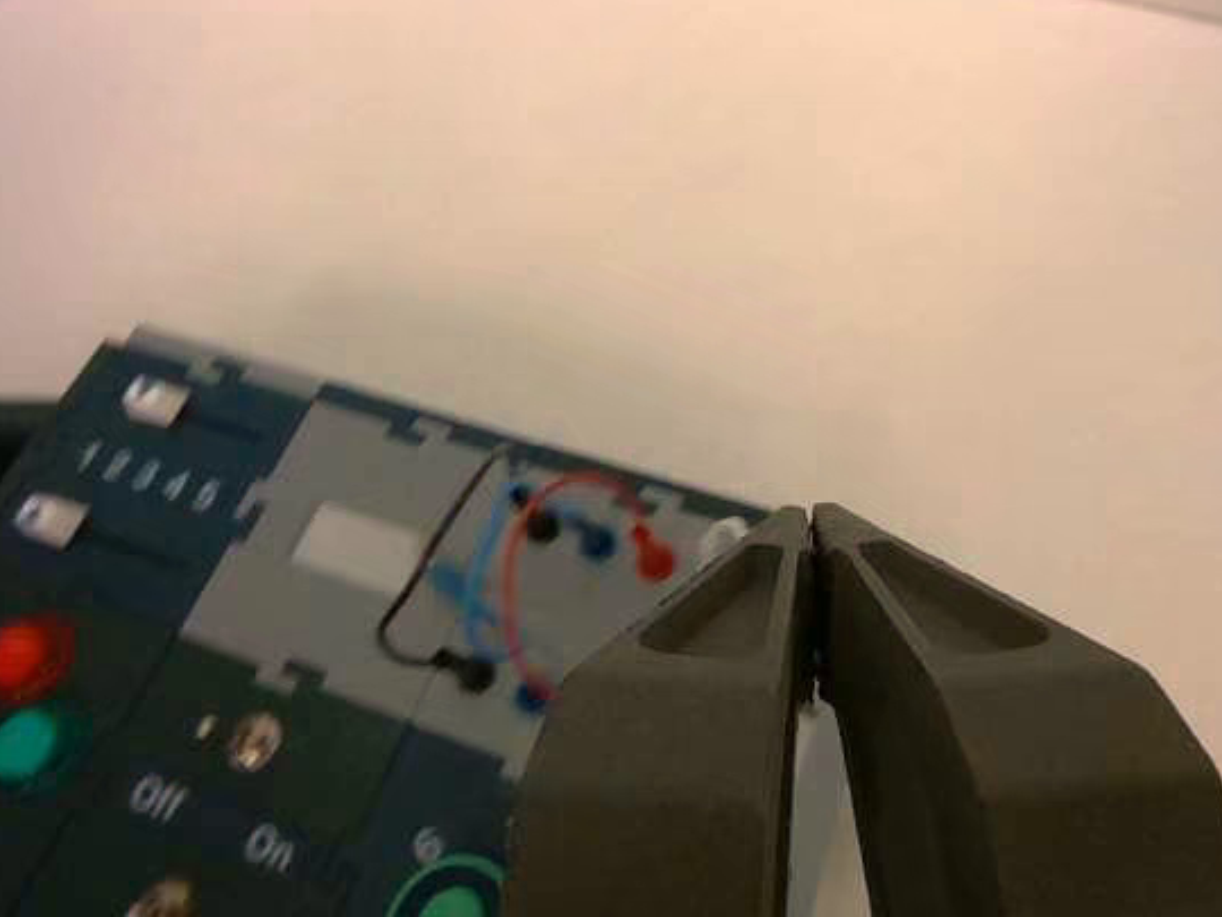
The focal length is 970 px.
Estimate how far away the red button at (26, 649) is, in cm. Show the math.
Physical span ≈ 2.9 cm
Opposite edges: (26, 619), (26, 703)
Apparent span = 703 - 619 = 84 px
Distance = focal length × physical span / apparent span = 970 × 2.9 / 84 = 33.5 cm
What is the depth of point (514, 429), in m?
0.47
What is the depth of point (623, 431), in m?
0.47
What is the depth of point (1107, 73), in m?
0.55
